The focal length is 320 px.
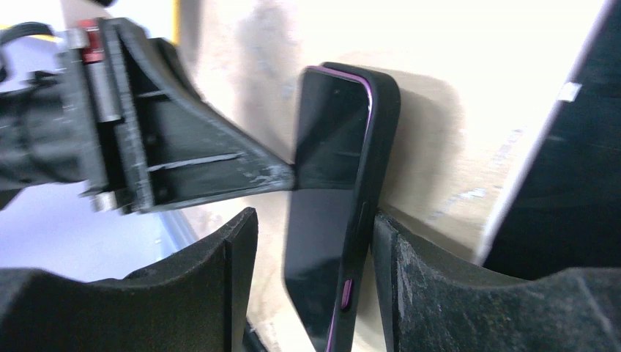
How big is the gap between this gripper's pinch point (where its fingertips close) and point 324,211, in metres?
0.008

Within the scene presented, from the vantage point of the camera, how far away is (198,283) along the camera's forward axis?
73mm

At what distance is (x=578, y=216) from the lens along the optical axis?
9.0 centimetres

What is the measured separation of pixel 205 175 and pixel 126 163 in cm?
4.0

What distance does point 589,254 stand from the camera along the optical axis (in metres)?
0.09

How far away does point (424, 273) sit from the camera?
0.07 metres

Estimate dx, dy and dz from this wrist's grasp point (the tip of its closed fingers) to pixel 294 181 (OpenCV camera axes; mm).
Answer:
(-11, -15, 31)

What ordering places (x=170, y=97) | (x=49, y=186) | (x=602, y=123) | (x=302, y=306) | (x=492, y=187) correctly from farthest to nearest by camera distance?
(x=49, y=186) > (x=302, y=306) > (x=170, y=97) > (x=492, y=187) > (x=602, y=123)

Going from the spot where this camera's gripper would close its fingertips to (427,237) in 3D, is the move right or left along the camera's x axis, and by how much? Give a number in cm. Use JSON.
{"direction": "right", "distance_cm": 5.3}

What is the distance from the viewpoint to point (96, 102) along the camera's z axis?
0.520ft

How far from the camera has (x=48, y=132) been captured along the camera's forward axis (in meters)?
0.17

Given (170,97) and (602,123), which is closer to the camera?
(602,123)

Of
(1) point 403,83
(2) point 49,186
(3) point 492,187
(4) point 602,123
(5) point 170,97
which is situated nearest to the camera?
(4) point 602,123

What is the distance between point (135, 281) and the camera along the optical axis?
64mm

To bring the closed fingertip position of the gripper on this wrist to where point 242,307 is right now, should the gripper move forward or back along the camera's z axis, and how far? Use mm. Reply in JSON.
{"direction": "back", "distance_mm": 32}

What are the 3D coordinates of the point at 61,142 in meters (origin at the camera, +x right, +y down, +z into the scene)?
(-0.136, -0.021, 0.167)

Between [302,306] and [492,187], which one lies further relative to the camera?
[302,306]

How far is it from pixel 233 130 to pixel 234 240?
0.09 meters

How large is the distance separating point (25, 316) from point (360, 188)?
0.346ft

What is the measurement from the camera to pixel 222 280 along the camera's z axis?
0.301 ft

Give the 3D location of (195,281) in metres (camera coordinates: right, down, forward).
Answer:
(-0.027, 0.023, 0.072)

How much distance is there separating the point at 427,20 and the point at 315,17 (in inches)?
2.95

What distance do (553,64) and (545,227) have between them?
0.05 metres

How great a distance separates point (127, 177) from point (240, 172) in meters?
0.06

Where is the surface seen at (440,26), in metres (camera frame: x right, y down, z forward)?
(0.049, -0.061, 0.125)

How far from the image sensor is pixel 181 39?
1.184 feet

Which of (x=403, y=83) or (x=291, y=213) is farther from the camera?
(x=291, y=213)
